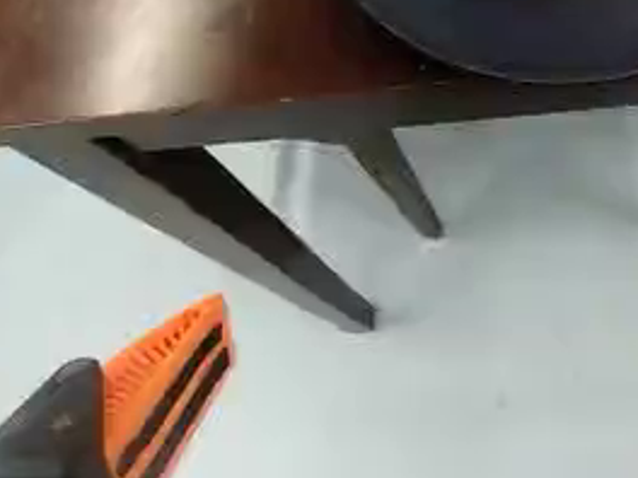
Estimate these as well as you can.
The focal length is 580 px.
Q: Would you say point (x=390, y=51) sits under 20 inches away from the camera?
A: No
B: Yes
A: B
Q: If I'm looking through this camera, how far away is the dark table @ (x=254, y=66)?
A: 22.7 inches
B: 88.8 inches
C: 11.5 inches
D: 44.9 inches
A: C
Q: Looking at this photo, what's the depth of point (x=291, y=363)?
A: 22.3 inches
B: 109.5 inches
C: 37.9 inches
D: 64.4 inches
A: C
